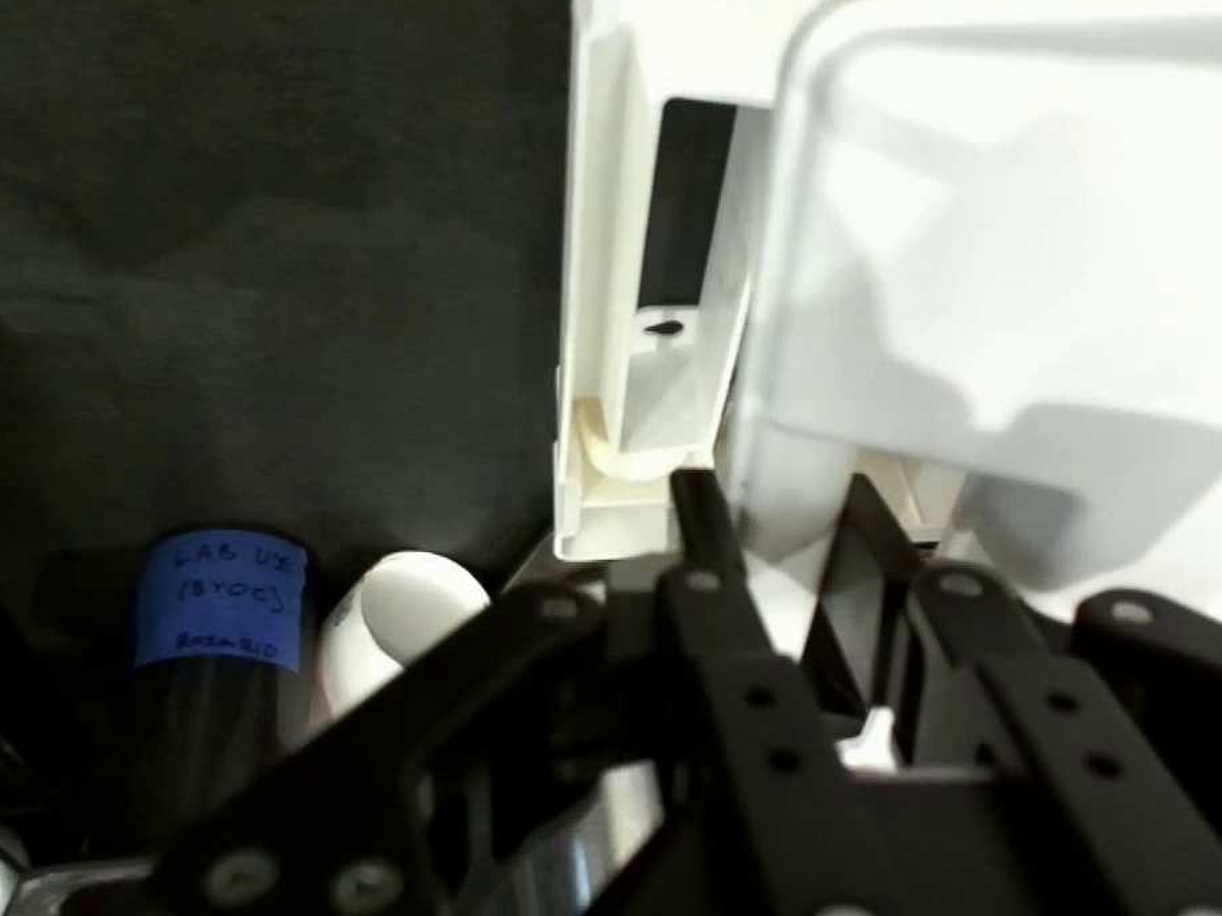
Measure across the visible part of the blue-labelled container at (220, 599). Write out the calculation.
True size ≈ 5.9 cm
Opposite edges: (130, 685), (310, 697)
Size in pixels = √((310 − 130)² + (697 − 685)²) = 180 px
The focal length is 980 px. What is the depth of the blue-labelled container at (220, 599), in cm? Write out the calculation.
Depth = focal length × true size / size in pixels = 980 × 5.9 / 180 = 32.1 cm
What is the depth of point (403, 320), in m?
0.278
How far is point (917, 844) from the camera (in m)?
0.086
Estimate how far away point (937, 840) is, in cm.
8.6
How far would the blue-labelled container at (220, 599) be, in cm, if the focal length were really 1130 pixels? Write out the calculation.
Depth = focal length × true size / size in pixels = 1130 × 5.9 / 180 = 37.0 cm
